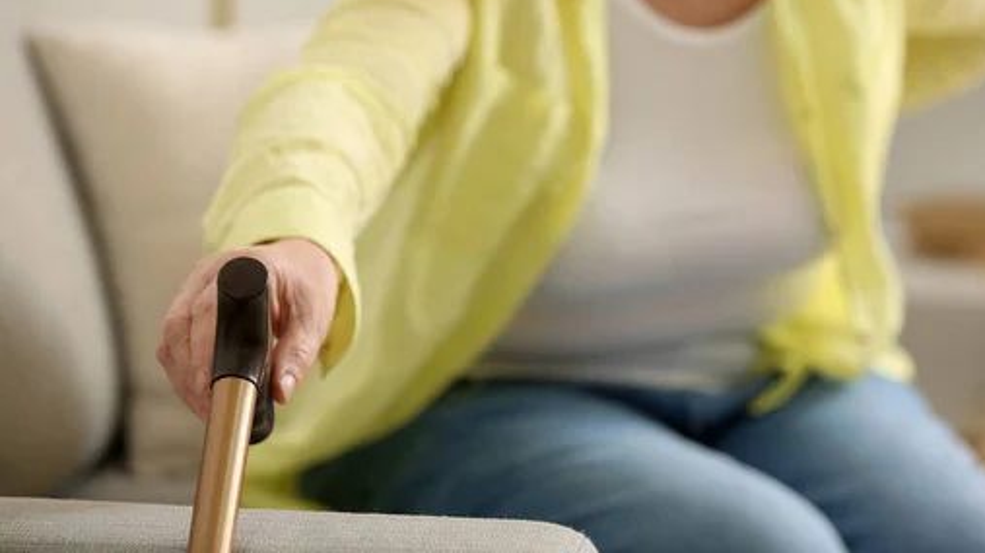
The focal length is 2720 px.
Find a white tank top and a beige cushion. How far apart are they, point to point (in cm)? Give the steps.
White tank top: at (673, 216), depth ~ 226.8 cm
Beige cushion: at (152, 181), depth ~ 240.8 cm
Difference in the image plane ~ 45.7 cm
Depth difference = 240.8 - 226.8 = 14.0 cm
Distance = sqrt(difference in the image plane**2 + depth difference**2) = sqrt(45.7**2 + 14.0**2) = 47.8 cm
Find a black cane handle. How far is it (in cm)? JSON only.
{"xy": [245, 336], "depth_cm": 163.3}
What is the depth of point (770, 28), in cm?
232.0
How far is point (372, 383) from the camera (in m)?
2.19
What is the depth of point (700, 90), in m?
2.30
